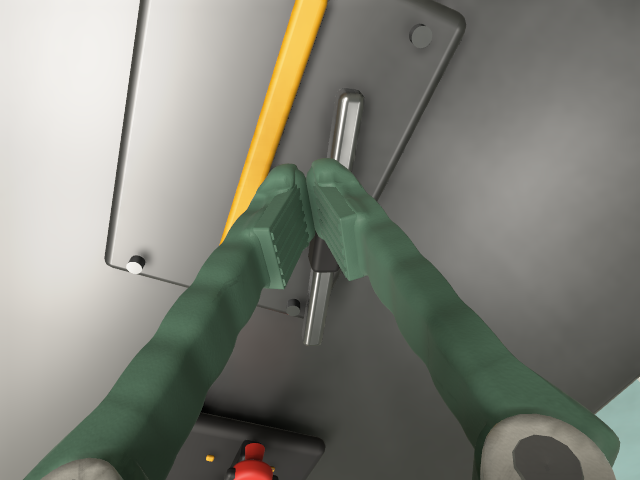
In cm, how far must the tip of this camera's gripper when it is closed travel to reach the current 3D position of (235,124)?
5.4

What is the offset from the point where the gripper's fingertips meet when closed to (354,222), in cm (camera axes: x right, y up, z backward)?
(1.4, -1.2, 4.0)

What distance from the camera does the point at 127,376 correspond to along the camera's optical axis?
9.6 cm

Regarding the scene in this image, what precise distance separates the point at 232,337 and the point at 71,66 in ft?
0.530

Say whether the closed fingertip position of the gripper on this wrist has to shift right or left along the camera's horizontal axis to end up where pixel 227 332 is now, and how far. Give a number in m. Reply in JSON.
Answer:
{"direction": "left", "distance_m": 0.022}

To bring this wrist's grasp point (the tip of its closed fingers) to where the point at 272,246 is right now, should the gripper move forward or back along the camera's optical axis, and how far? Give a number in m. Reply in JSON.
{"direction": "back", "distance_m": 0.037}

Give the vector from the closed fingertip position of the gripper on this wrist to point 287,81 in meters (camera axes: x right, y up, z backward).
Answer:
(-0.010, 0.048, -0.005)

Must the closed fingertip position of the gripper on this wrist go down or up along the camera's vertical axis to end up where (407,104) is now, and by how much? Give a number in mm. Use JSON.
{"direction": "up", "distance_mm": 43}

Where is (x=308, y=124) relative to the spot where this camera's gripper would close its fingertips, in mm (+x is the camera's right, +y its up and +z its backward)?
(-2, 35, -23)

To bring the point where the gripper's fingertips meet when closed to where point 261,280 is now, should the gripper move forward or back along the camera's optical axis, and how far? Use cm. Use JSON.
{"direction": "back", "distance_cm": 3.2}

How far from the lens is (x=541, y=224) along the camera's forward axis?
25.5 cm

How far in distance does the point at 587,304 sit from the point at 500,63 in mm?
178

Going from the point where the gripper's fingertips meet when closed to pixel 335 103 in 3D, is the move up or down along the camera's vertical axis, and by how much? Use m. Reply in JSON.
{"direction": "up", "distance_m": 0.041}

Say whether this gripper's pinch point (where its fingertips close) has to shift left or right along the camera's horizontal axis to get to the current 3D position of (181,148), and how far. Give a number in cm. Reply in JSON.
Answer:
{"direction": "left", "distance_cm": 6.1}

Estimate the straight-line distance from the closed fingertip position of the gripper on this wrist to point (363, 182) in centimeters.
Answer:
4.8

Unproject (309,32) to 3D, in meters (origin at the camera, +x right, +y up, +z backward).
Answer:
(-0.004, 0.081, -0.171)

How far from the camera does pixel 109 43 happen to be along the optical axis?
0.198 m

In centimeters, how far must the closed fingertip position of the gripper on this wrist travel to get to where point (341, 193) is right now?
2.9

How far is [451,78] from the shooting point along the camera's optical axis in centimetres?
20.9

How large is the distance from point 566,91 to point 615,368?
8.94 inches
